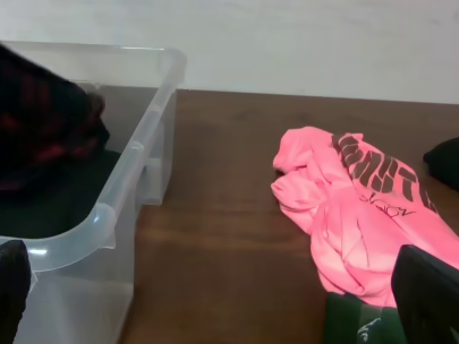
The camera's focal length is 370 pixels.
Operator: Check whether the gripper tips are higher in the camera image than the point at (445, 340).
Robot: yes
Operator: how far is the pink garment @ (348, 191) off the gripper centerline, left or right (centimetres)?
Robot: right: 12.3
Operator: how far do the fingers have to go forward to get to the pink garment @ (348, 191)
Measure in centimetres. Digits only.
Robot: 21.0
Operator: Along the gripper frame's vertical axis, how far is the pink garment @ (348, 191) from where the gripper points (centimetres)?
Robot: down: 11.0
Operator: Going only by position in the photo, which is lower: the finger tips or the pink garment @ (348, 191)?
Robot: the finger tips
